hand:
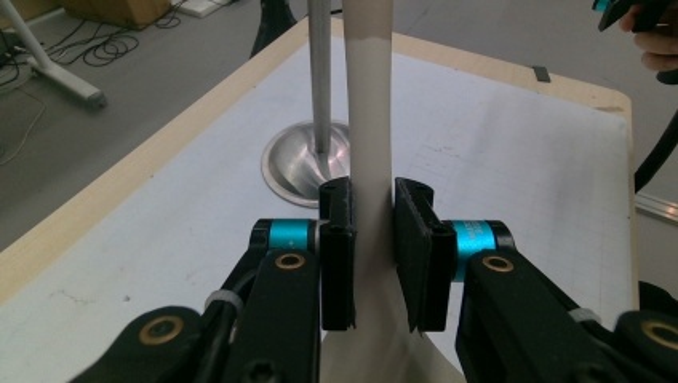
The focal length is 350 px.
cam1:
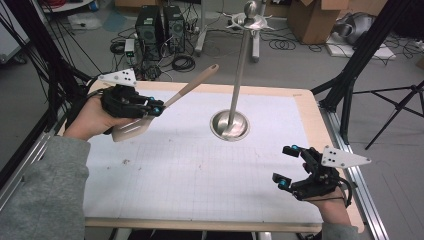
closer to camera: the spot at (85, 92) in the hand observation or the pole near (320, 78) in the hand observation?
the pole near (320, 78) in the hand observation

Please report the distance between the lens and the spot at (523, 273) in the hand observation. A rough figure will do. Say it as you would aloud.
seven centimetres

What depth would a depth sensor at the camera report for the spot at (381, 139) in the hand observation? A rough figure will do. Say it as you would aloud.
nine centimetres

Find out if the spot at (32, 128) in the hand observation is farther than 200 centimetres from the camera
no

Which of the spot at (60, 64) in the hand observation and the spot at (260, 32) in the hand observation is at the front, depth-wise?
the spot at (260, 32) in the hand observation

